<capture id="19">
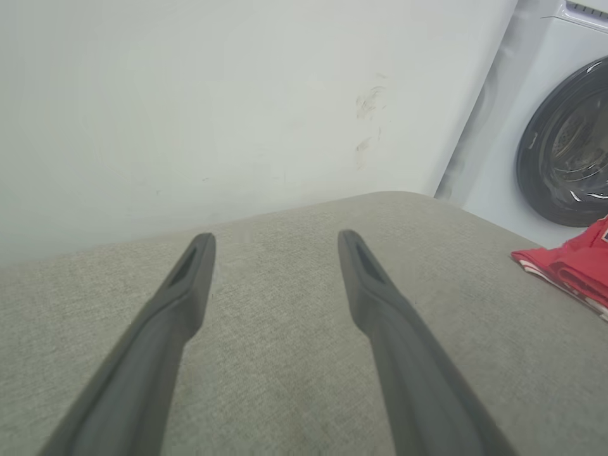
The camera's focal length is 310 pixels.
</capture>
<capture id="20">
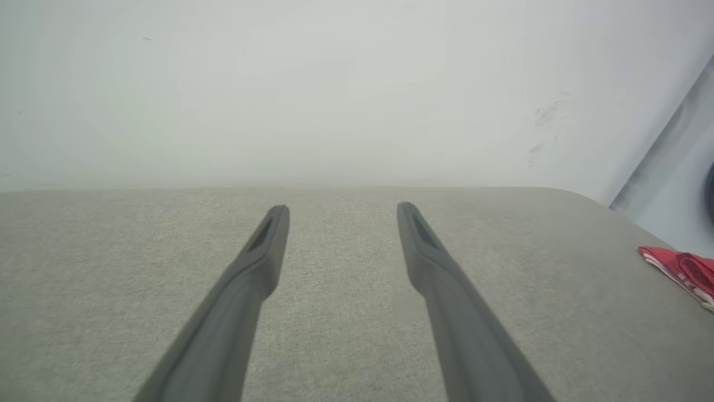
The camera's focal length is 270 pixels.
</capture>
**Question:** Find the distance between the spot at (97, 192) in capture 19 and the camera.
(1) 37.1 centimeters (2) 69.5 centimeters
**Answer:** 1

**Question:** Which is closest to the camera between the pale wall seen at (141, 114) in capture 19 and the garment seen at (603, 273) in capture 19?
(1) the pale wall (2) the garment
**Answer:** 2

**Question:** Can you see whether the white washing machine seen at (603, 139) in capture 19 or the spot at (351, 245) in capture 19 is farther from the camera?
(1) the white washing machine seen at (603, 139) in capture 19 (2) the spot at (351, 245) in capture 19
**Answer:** 1

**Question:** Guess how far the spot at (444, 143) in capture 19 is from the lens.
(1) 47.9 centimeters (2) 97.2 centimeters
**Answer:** 2

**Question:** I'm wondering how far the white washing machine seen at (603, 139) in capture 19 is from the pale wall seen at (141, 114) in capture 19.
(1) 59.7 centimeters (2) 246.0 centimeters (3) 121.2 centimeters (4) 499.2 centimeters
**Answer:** 3

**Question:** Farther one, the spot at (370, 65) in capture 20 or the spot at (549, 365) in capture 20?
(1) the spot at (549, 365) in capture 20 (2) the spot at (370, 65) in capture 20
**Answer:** 2

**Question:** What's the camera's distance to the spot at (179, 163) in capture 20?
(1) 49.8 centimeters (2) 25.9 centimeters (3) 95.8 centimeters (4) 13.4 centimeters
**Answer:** 1

